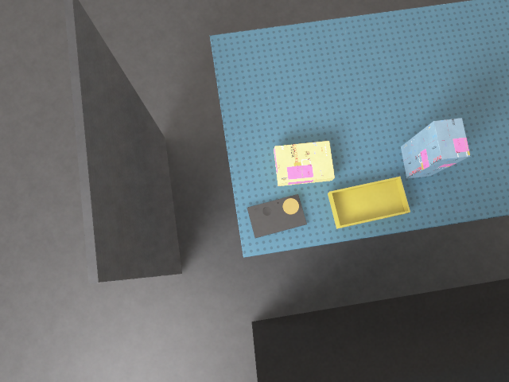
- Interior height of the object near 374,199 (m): 0.025 m
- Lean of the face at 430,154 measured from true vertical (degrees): 0 deg
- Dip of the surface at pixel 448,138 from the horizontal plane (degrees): 0 deg
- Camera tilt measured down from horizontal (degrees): 80 deg
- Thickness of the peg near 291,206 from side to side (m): 0.044 m
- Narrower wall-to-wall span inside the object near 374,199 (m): 0.092 m
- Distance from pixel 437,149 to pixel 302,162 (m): 0.342 m
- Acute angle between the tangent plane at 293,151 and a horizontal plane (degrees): 0 deg
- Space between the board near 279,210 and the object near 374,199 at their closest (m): 0.079 m
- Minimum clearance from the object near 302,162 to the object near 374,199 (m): 0.033 m
